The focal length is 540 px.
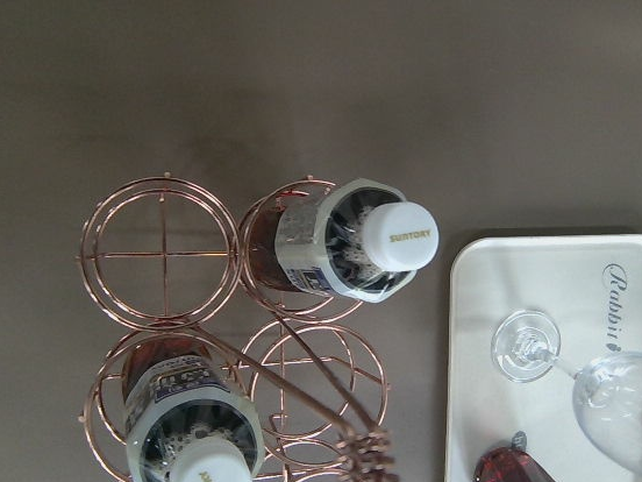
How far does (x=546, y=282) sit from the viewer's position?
1.535 ft

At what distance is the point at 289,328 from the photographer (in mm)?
432

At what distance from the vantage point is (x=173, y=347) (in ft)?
1.119

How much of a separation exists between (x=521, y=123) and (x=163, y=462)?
1.227 feet

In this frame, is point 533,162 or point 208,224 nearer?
point 208,224

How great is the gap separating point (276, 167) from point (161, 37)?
125mm

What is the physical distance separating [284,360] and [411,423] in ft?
0.412

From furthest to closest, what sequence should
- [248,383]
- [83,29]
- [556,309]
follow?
[556,309], [248,383], [83,29]

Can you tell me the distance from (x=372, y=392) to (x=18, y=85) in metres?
0.359

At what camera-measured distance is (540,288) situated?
468mm

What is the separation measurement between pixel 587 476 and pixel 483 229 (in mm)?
259

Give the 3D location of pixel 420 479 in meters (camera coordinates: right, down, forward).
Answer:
(0.087, 0.209, 0.471)

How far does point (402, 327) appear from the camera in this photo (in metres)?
0.453

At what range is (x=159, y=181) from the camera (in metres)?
0.409

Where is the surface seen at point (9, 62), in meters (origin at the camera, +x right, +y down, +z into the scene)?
(-0.219, -0.126, 0.386)

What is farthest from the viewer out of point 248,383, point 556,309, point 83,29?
point 556,309

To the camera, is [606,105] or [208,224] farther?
[606,105]

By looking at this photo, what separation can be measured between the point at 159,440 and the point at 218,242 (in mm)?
200

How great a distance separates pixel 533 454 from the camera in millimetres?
485

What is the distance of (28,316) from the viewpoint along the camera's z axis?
1.329 feet

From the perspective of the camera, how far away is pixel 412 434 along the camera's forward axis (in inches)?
18.32

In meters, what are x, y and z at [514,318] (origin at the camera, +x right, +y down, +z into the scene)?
(0.168, 0.067, 0.466)

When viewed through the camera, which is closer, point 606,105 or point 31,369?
point 31,369
